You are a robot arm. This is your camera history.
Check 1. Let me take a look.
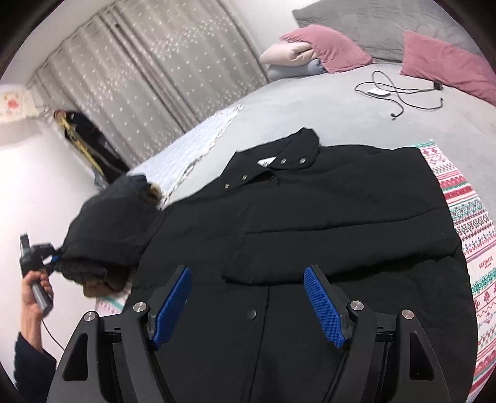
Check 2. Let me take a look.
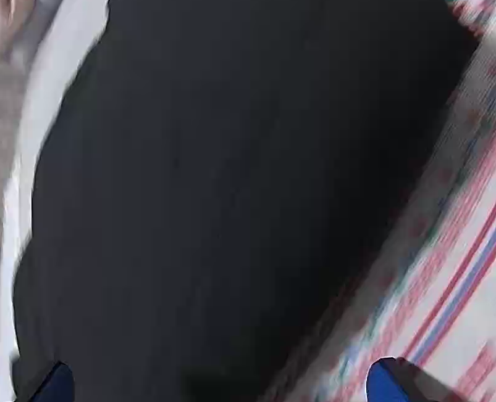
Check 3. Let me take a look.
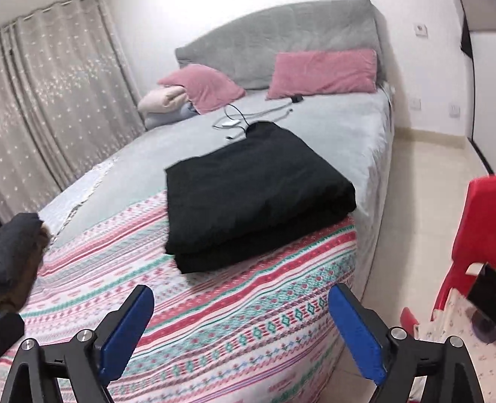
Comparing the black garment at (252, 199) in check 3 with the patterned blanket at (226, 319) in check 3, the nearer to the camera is the patterned blanket.
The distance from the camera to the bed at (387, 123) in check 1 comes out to 14.9 in.
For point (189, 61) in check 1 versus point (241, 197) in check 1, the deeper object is point (189, 61) in check 1.
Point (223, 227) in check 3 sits 11.9 in from the camera.
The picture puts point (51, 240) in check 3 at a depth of 26.2 in.
